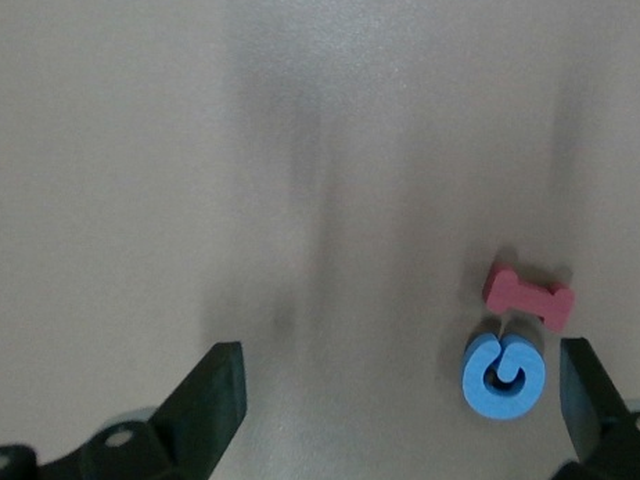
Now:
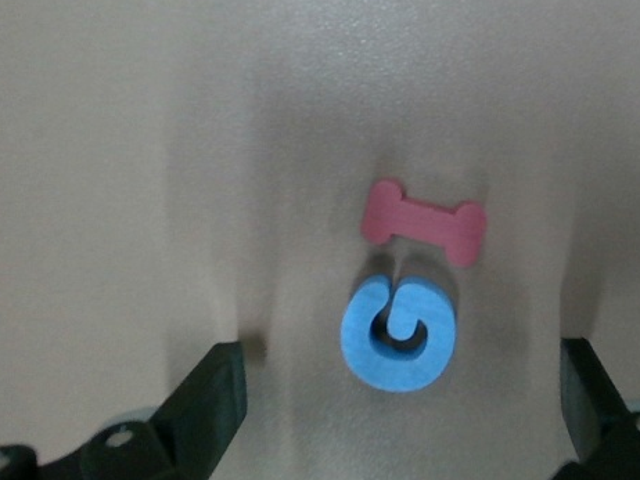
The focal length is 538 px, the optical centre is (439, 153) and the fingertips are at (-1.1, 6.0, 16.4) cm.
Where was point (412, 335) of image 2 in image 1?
[514, 379]
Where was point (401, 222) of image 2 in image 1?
[515, 298]
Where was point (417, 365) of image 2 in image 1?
[515, 401]
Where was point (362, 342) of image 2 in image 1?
[478, 383]
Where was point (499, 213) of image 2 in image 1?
[586, 297]
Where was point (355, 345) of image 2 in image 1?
[472, 385]
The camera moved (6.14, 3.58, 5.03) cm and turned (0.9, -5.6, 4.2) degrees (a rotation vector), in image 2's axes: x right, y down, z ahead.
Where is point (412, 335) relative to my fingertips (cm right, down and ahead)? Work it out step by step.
Same point in image 1: (514, 379)
Lens distortion: small
Without the rotation = (514, 379) rotated by (-0.9, 5.6, -4.2) degrees = (586, 385)
Disparity in x = 586 - 412 = 174 px
Pixels from centre = 586 - 439 = 147 px
Depth = (focal length * move right - pixels from centre * move ahead) / disparity = (538 * 6.14 - 147 * 5.03) / 174 = (3303.32 - 739.41) / 174 = 2563.91 / 174 = 14.7 cm
Right of the camera = (x - centre x) * depth / focal length = (412 - 439) * 14.7 / 538 = -0.7 cm
Down from the camera = (y - centre y) * depth / focal length = (335 - 153) * 14.7 / 538 = 5.0 cm
Offset = (right, down, depth) - fingertips = (-0.7, 5.0, 14.7) - (-1.1, 6.0, 16.4) = (0.4, -1.0, -1.7) cm
Between the fingers? maybe
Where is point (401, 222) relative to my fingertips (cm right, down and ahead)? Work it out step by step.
Same point in image 1: (515, 298)
Lens distortion: small
Without the rotation = (515, 298) rotated by (-0.9, 5.6, -4.2) degrees = (581, 302)
Disparity in x = 581 - 401 = 180 px
Pixels from centre = 581 - 439 = 142 px
Depth = (focal length * move right - pixels from centre * move ahead) / disparity = (538 * 6.14 - 142 * 5.03) / 180 = (3303.32 - 714.26) / 180 = 2589.06 / 180 = 14.4 cm
Right of the camera = (x - centre x) * depth / focal length = (401 - 439) * 14.4 / 538 = -1.0 cm
Down from the camera = (y - centre y) * depth / focal length = (222 - 153) * 14.4 / 538 = 1.8 cm
Offset = (right, down, depth) - fingertips = (-1.0, 1.8, 14.4) - (-1.1, 6.0, 16.4) = (0.1, -4.2, -2.0) cm
Between the fingers? no
